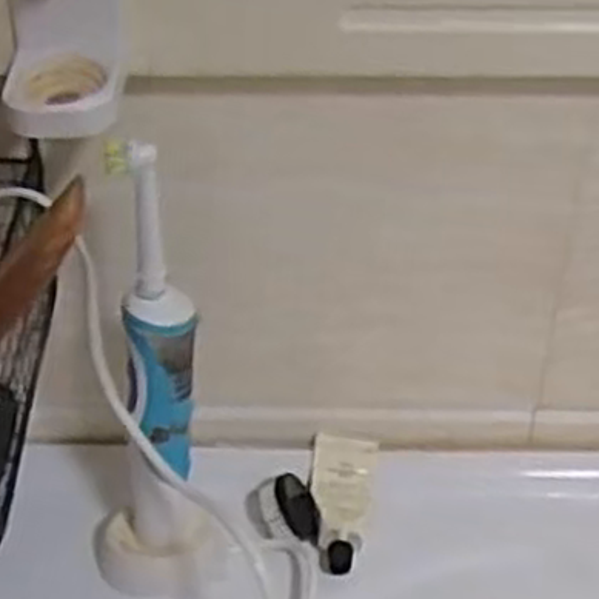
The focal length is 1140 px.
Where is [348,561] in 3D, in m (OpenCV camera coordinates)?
(0.024, 0.129, 0.574)

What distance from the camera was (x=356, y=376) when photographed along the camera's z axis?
61.1 cm

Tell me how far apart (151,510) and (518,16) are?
11.21 inches

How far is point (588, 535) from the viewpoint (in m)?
0.603

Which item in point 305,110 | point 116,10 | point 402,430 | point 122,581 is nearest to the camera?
point 116,10

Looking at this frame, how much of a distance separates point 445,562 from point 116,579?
164mm

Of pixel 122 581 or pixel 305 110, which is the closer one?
pixel 305 110

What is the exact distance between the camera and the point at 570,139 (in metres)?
0.507

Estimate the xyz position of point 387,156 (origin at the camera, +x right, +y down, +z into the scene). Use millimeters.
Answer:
(41, -66, 529)

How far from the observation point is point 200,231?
0.544 meters

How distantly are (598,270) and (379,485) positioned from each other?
0.160 meters

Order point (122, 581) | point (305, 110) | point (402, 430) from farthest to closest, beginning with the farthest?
point (402, 430) > point (122, 581) > point (305, 110)

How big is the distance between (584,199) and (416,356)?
0.127 meters

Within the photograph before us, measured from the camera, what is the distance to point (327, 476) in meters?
0.616

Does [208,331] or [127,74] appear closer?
[127,74]

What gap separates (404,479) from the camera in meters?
0.613

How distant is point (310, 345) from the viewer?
599 mm

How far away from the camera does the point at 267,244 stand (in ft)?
1.828

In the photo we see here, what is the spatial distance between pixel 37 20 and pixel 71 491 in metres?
0.263

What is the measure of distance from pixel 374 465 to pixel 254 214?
0.161 metres

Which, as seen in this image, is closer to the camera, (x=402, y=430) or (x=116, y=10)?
(x=116, y=10)

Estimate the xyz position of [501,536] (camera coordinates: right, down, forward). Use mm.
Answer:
(103, 121, 597)

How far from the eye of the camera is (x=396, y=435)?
0.623 metres
